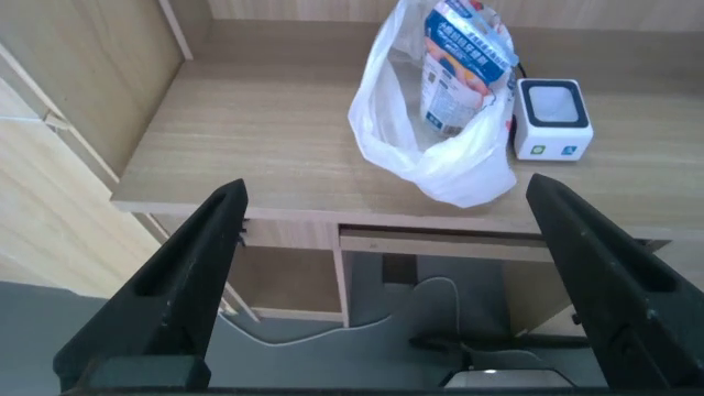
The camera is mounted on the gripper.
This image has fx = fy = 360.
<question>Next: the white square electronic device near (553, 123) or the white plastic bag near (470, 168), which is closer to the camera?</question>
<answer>The white plastic bag.</answer>
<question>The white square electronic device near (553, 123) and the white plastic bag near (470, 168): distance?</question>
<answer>170 millimeters.</answer>
